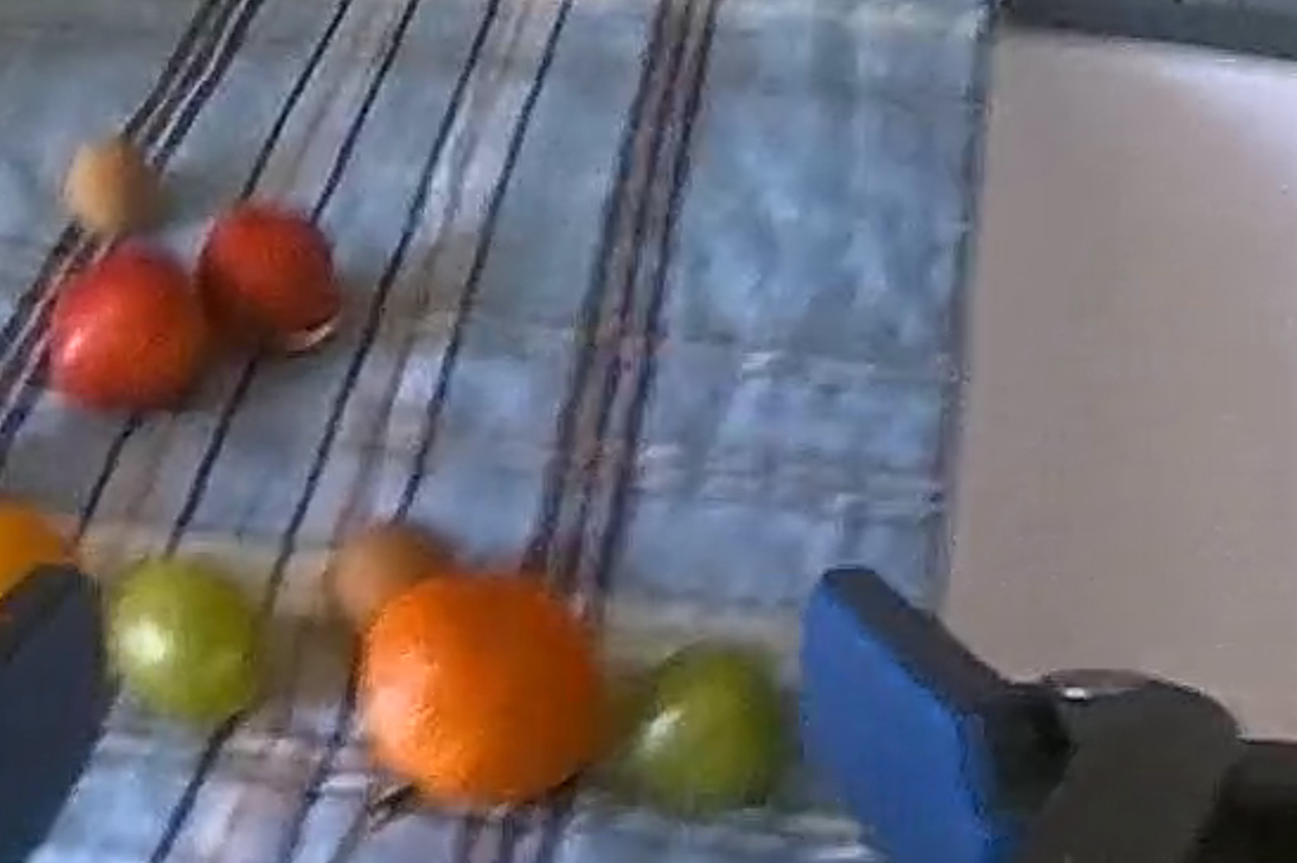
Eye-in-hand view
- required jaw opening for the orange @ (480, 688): 3.7 centimetres.
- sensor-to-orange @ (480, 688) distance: 25.6 centimetres.
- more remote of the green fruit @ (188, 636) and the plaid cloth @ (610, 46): The plaid cloth.
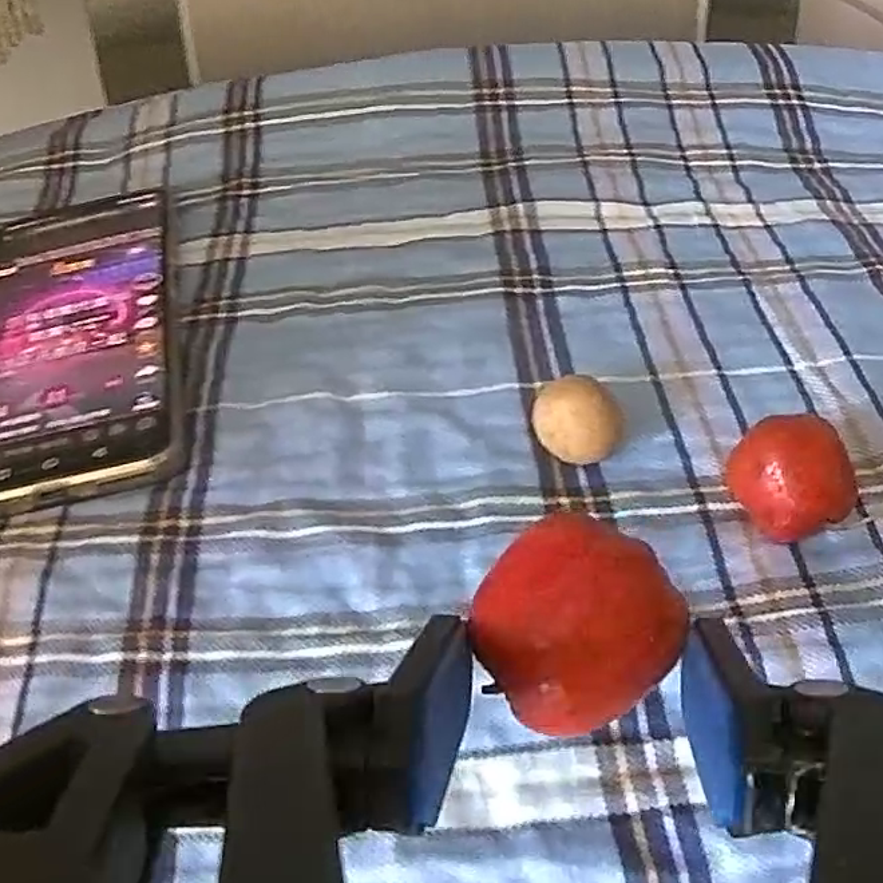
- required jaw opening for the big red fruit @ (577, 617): 3.0 centimetres.
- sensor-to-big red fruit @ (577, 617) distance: 14.2 centimetres.
